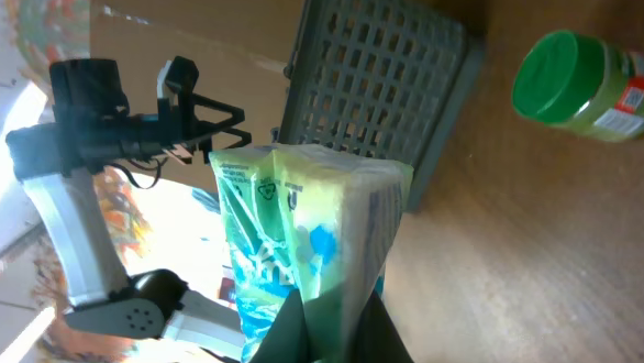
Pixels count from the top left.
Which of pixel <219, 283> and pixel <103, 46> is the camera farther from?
Pixel <219, 283>

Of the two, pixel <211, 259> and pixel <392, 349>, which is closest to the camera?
Pixel <392, 349>

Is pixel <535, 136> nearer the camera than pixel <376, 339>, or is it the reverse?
Pixel <376, 339>

